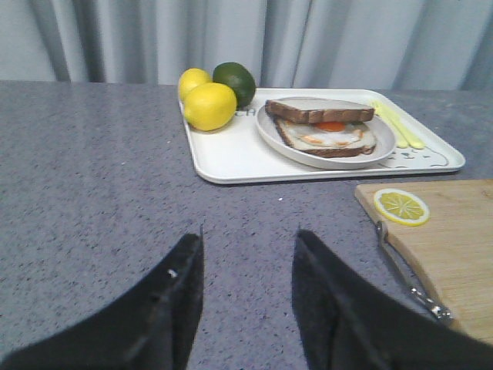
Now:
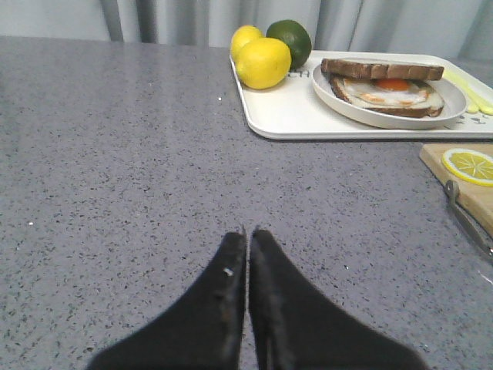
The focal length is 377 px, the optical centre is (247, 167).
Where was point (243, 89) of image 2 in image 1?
[192, 131]
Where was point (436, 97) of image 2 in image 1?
[369, 135]
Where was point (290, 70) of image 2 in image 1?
[237, 109]
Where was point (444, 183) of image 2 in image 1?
[375, 223]
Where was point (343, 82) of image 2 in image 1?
[286, 123]
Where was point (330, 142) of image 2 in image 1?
[274, 185]
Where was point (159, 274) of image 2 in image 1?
hidden
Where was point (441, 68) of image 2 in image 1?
[372, 110]
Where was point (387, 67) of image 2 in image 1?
[323, 112]
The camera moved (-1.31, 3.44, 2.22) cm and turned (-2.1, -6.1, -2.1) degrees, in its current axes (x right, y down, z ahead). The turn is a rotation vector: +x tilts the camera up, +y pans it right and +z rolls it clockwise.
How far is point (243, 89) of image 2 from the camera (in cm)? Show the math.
Match in image 1: (192, 131)
Lens distortion: small
With the camera's turn undone = (192, 131) rotated by (2.1, 6.1, 2.1) degrees = (234, 116)
Shift in y = 116 - 89 = 27 px
Pixels from centre = 116 - 167 = -51 px
Depth = (focal length · move down - pixels from centre · move ahead) / shift = (377 · 3.44 - (-51) · 2.22) / 27 = (1296.88 - (-113.22)) / 27 = 1410.1 / 27 = 52.2 cm
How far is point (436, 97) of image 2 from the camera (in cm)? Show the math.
Match in image 1: (369, 135)
Lens distortion: small
With the camera's turn undone = (369, 135) rotated by (2.1, 6.1, 2.1) degrees = (417, 125)
Shift in y = 125 - 97 = 28 px
Pixels from centre = 125 - 167 = -42 px
Depth = (focal length · move down - pixels from centre · move ahead) / shift = (377 · 3.44 - (-42) · 2.22) / 28 = (1296.88 - (-93.24)) / 28 = 1390.12 / 28 = 49.6 cm
